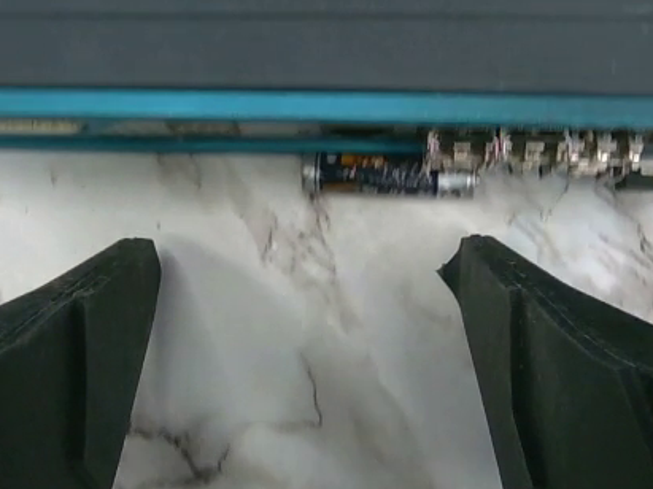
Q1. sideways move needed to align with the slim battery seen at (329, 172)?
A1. Right 0.2 in.

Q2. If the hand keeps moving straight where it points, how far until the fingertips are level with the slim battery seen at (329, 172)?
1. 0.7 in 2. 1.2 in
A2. 1.

